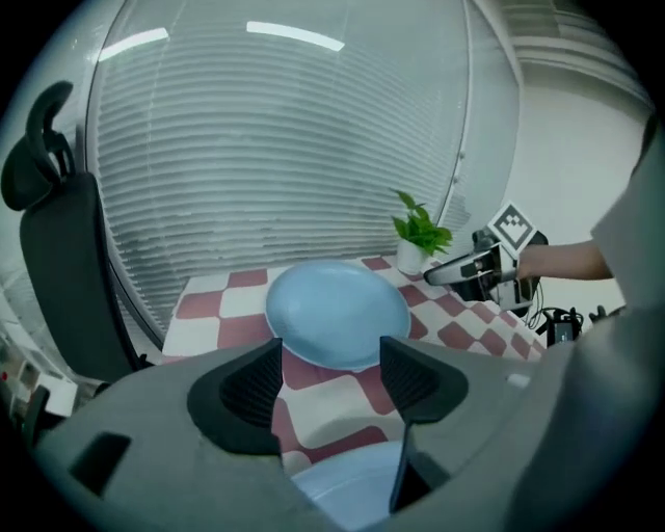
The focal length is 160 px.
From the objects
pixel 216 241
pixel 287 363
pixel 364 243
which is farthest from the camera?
pixel 364 243

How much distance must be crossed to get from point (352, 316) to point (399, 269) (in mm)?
245

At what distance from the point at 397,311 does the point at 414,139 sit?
500mm

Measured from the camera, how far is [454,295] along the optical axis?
37.1 cm

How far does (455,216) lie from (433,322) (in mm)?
678

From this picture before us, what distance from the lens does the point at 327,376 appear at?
7.11 inches

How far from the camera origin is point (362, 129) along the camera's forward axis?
0.314 meters

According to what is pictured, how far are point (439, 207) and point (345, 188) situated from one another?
18.20 inches

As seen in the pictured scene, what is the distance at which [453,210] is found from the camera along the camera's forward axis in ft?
2.074

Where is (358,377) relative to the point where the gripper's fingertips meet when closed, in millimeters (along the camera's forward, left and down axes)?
(73, -28, 102)

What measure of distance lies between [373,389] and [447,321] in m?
0.231

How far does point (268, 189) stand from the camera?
312 mm

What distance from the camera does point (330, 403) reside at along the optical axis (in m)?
0.151

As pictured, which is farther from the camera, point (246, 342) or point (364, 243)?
point (364, 243)

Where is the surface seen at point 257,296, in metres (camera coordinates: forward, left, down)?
(0.284, 0.146, 0.065)

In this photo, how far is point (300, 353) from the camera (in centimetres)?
17.9

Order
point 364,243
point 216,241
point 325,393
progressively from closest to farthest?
point 325,393, point 216,241, point 364,243

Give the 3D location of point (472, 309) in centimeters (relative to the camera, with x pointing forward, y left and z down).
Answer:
(32.7, -37.2, 12.2)

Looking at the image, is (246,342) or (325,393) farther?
(246,342)

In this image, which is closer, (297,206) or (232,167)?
(232,167)

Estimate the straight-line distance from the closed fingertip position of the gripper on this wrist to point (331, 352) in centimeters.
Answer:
12.7

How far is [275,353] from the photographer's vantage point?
0.076 meters

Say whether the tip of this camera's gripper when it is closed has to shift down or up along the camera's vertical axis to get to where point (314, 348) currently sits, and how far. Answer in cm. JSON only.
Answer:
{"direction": "down", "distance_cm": 7.1}

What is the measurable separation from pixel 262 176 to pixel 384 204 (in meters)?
0.357

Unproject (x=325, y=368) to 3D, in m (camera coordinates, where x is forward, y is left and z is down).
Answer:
(0.190, 0.009, 0.143)

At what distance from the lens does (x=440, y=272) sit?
0.223 metres

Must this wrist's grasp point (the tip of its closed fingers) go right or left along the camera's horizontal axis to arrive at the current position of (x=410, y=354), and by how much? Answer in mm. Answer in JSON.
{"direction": "right", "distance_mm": 27}
